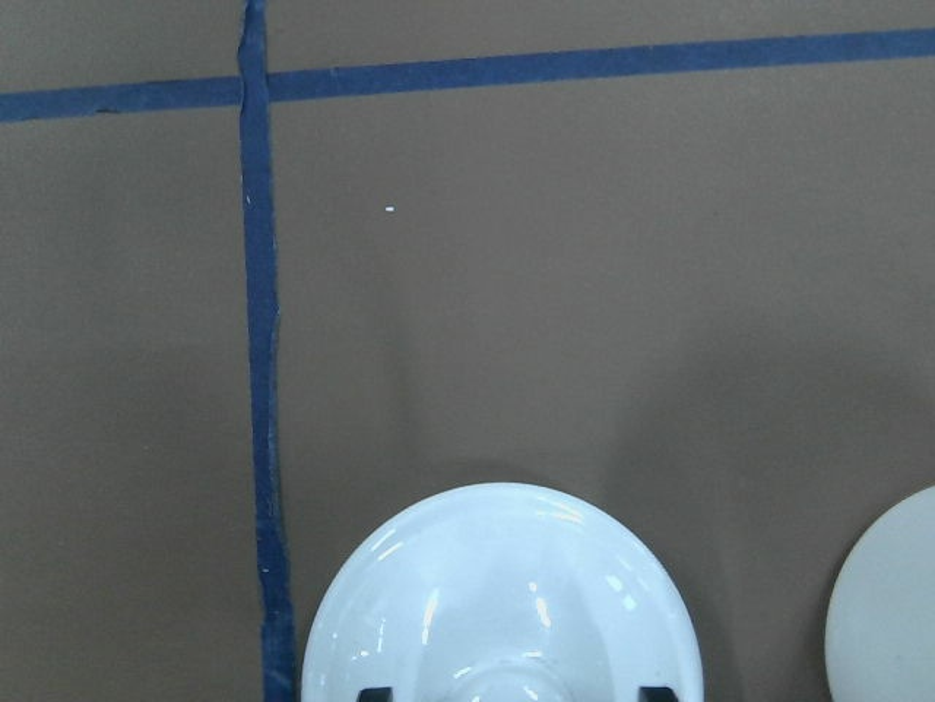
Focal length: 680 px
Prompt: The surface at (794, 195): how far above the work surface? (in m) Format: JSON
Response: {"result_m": 0.000}

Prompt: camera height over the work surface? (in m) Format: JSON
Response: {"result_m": 0.208}

